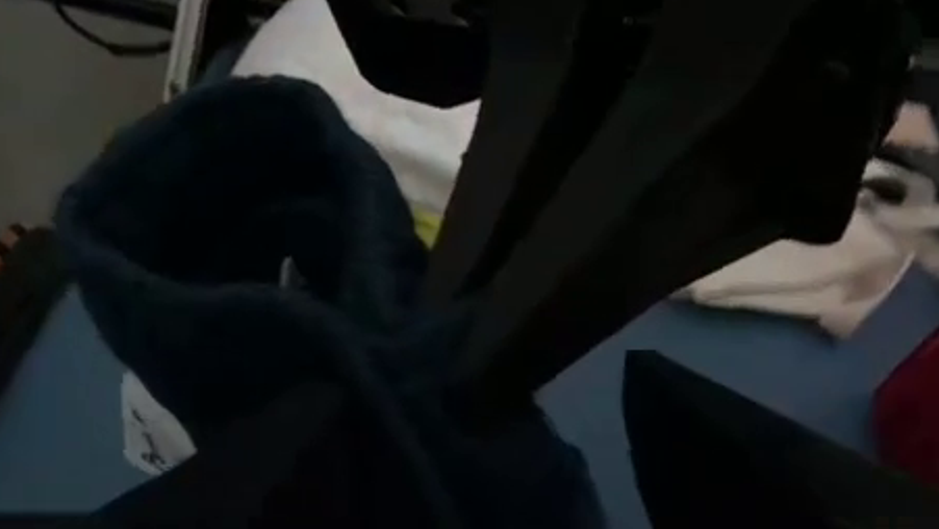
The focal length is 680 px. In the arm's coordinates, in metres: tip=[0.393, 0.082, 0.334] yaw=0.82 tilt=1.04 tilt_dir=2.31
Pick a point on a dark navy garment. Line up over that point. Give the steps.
Dark navy garment: pixel (305, 480)
Going straight down, the gripper lands at: (490, 376)
Offset right in the picture: about -0.026 m
Offset up in the picture: about -0.026 m
Picture right, in the arm's axes = (cos(yaw), sin(yaw)) = (cos(0.82), sin(0.82)) = (0.682, 0.731)
Picture up, in the arm's axes = (-sin(yaw), cos(yaw)) = (-0.731, 0.682)
Move = offset right * picture right + offset up * picture up = -0.026 * (0.682, 0.731) + (-0.026) * (-0.731, 0.682) = (0.001, -0.037) m
New position = tip + move = (0.393, 0.082) + (0.001, -0.037) = (0.394, 0.045) m
Distance to move = sqrt(0.001^2 + (-0.037)^2) = 0.037 m
Lined up before the move (within 0.02 m)? 0.037 >= 0.02, so no
